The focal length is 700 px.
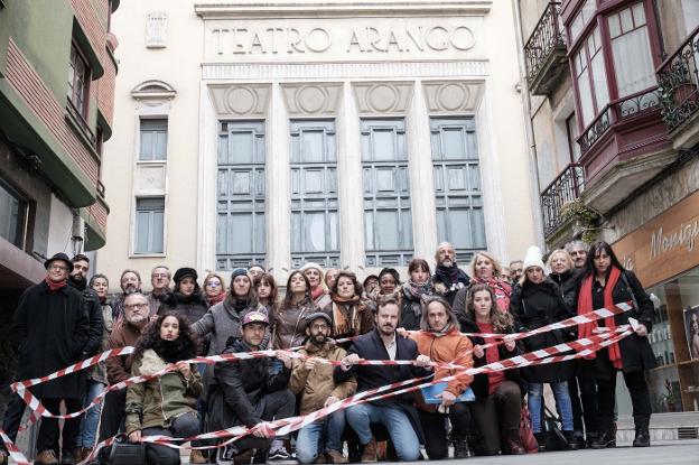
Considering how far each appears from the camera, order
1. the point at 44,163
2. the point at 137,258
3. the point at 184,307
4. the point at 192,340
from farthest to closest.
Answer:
the point at 137,258 > the point at 44,163 > the point at 184,307 > the point at 192,340

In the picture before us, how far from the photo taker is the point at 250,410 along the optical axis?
6.57 meters

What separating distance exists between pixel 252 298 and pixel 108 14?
448 inches

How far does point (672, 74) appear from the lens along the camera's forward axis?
11164 mm

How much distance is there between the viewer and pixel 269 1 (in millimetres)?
24250

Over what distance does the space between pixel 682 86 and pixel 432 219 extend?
1209 cm

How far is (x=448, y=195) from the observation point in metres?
23.3

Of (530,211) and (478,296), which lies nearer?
(478,296)

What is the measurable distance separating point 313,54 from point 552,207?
10.7 m

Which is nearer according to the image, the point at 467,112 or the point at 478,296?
the point at 478,296

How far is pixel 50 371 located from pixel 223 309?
1898 millimetres

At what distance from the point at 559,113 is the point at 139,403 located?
13506 mm

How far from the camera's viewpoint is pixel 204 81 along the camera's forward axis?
2350 centimetres

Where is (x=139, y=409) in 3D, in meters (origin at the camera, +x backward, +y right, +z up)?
(-6.39, -1.93, -1.62)

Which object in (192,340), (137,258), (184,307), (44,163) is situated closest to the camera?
(192,340)

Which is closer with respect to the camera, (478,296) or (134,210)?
(478,296)

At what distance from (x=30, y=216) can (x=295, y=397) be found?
779 centimetres

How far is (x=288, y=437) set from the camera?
7285 mm

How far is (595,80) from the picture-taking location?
533 inches

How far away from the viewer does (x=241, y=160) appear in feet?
76.9

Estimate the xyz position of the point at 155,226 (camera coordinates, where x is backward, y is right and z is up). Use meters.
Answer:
(-22.72, -6.34, 0.18)

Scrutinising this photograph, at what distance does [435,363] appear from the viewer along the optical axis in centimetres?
672

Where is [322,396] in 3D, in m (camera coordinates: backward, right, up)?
(-7.00, -0.28, -1.64)
